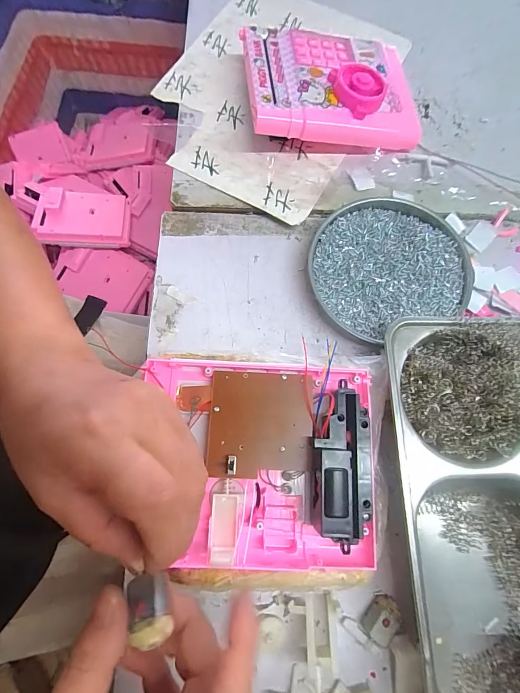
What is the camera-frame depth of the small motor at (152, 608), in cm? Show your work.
Edges: (146, 574), (151, 650)
Real size across the view ~ 3.4 cm
Size in the image = sqrt((151 - 146)**2 + (650 - 574)**2) = 76 px
Focal length ~ 360 px
Depth = focal length * real size / size in the image = 360 * 3.4 / 76 = 16.1 cm
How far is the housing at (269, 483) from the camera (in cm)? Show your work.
Edges: (143, 375), (370, 375)
Real size across the view ~ 15.1 cm
Size in the image = 370 - 143 = 227 px
Depth = focal length * real size / size in the image = 360 * 15.1 / 227 = 23.9 cm
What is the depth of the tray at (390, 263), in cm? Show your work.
Edges: (307, 272), (474, 272)
Real size across the view ~ 14.8 cm
Size in the image = 474 - 307 = 167 px
Depth = focal length * real size / size in the image = 360 * 14.8 / 167 = 31.9 cm
